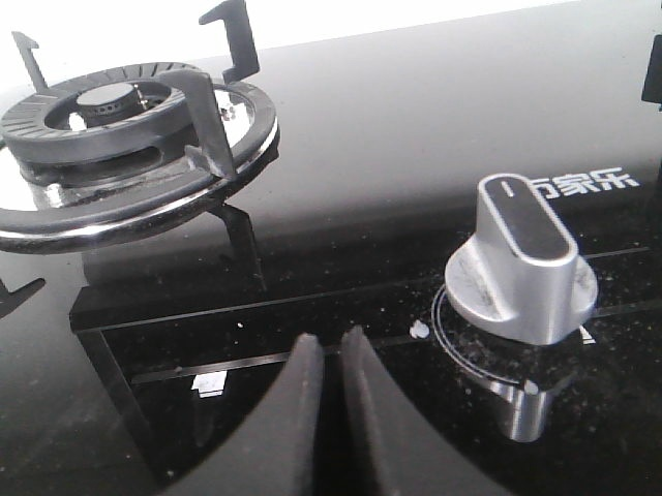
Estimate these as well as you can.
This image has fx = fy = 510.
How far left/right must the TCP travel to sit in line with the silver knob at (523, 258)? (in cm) Looks like 5.5 centimeters right.
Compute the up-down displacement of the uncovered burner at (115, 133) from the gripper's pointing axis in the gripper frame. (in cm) 2.3 centimeters up in the tool frame.
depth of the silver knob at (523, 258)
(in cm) 14.3 centimeters, roughly.
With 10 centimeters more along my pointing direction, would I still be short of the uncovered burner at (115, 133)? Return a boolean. true
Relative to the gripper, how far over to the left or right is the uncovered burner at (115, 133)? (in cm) For the uncovered burner at (115, 133): 11.1 centimeters left.
